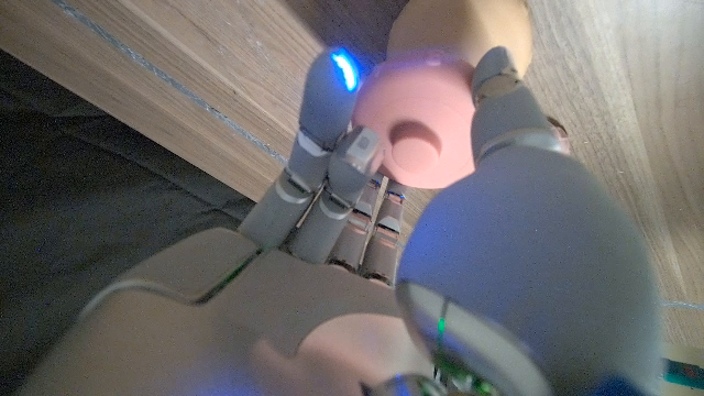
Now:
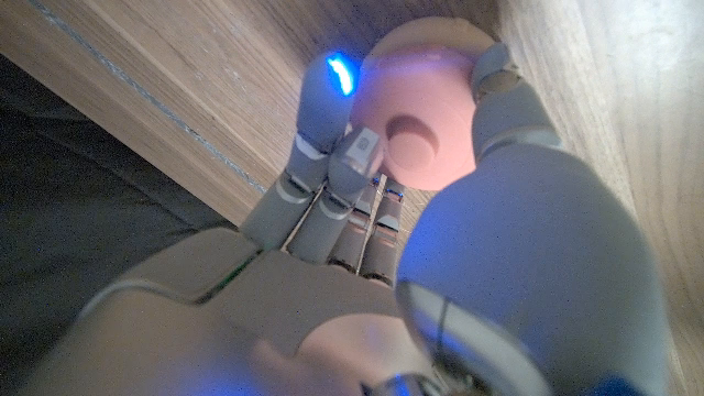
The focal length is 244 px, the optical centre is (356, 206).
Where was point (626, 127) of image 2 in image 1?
[628, 41]
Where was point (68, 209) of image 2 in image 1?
[105, 201]
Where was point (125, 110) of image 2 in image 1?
[145, 98]
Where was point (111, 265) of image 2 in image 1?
[151, 248]
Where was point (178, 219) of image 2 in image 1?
[200, 201]
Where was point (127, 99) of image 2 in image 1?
[146, 86]
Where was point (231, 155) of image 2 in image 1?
[252, 129]
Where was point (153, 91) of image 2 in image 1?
[174, 74]
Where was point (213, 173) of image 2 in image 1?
[234, 150]
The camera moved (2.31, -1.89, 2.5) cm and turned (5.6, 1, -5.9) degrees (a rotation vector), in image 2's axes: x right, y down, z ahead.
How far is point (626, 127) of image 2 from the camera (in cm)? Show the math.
Match in image 1: (628, 41)
Lens distortion: small, but non-square pixels can throw off triangulation
Depth: about 11.9 cm
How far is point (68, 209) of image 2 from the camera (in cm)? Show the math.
Match in image 1: (105, 201)
Lens distortion: small
Without the rotation = (105, 201) rotated by (-5.6, -1, 5.9) degrees = (97, 199)
Shift in x = 97 - 68 = 29 px
Pixels from centre = 97 - 356 = -259 px
Depth = (focal length * move right - pixels from centre * move ahead) / shift = (244 * 2.31 - (-259) * 2.5) / 29 = (563.64 - (-647.5)) / 29 = 1211.14 / 29 = 41.8 cm
